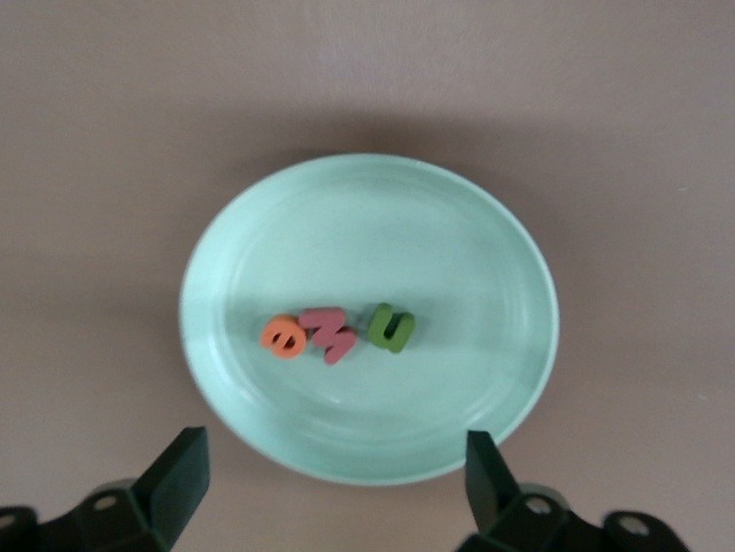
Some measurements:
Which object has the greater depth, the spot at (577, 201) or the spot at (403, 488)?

The spot at (403, 488).

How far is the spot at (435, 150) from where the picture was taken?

~0.222 m.

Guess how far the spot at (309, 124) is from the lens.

~0.220 m.

